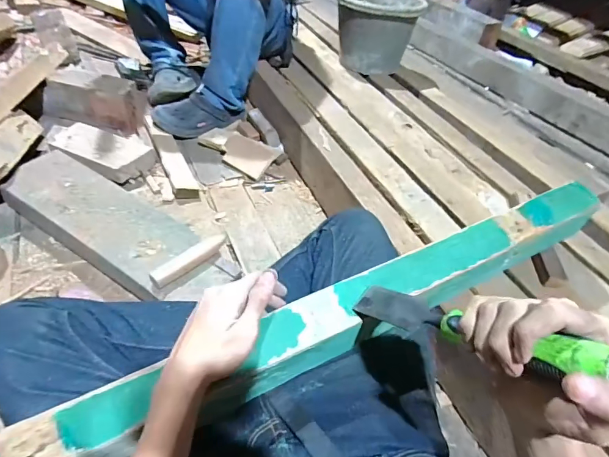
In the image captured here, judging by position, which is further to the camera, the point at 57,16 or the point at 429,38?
the point at 429,38

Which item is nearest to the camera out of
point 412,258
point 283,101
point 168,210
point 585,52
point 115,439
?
point 115,439

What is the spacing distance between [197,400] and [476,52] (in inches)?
70.81

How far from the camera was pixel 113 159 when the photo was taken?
973 mm

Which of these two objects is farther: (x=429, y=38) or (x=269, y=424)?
(x=429, y=38)

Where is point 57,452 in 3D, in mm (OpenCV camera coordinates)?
(-209, 191, 336)

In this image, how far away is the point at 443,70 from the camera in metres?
1.783

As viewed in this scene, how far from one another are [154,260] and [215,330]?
0.403 m

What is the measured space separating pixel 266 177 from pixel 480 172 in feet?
1.763

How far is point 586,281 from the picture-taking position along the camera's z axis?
0.662m

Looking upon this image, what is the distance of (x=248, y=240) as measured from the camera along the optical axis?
88.1 cm

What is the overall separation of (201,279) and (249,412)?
0.289m

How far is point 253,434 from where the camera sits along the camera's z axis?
431 millimetres

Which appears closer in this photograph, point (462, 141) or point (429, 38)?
point (462, 141)

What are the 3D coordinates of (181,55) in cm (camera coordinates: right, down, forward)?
(-40.3, -56.9, 132.6)

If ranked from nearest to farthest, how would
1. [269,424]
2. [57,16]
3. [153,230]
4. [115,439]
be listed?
[115,439]
[269,424]
[153,230]
[57,16]

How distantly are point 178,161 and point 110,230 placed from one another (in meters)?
0.326

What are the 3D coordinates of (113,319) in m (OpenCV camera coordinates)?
(-0.251, 0.120, 0.523)

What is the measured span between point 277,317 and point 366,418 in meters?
0.163

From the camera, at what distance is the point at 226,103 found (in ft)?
3.802

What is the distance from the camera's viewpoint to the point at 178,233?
774 mm

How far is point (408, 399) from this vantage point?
46.6 cm

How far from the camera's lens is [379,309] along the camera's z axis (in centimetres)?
40.4
